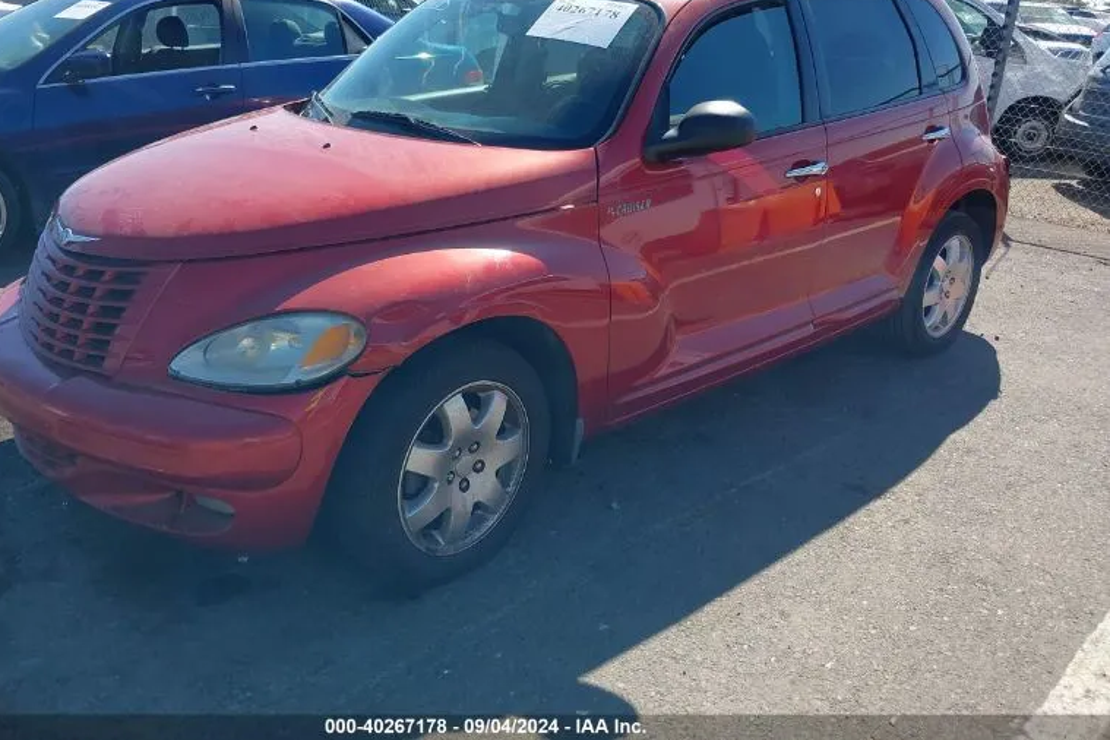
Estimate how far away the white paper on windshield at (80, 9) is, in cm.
668.0
